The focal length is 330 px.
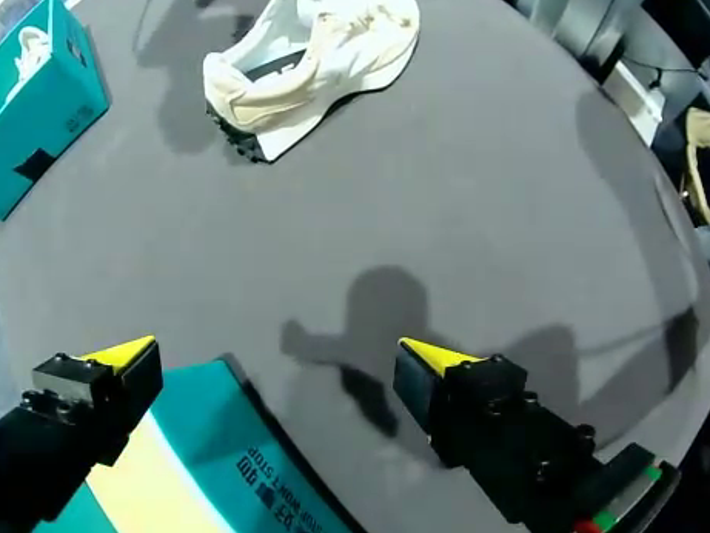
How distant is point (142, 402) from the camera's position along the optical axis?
0.078 m

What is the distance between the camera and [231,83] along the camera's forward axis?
0.722 ft

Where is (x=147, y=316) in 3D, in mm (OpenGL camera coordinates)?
(-213, -59, -288)

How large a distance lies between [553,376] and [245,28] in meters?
0.579

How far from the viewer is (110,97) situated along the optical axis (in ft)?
1.110

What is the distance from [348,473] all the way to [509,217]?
11.40 inches

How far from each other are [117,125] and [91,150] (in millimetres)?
54

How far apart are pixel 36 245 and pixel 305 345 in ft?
1.365

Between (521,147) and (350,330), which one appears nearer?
(350,330)

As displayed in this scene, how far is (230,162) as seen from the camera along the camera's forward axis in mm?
316

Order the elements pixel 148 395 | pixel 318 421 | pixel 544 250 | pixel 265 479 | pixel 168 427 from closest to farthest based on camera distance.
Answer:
1. pixel 148 395
2. pixel 168 427
3. pixel 265 479
4. pixel 318 421
5. pixel 544 250

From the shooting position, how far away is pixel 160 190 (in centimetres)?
31.2

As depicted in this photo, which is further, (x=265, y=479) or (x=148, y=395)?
(x=265, y=479)

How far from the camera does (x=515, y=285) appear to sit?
0.965 ft

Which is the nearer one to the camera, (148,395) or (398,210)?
(148,395)

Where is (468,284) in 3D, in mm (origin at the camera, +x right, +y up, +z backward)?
(108, -18, -295)

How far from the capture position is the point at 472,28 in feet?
1.143

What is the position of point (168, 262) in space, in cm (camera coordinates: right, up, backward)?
(-19.1, 0.0, -29.8)

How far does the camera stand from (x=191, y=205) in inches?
12.15

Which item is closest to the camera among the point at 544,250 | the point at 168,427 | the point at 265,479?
the point at 168,427

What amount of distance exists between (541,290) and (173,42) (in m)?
0.593

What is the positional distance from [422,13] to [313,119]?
0.254 meters

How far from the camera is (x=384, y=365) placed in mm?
284
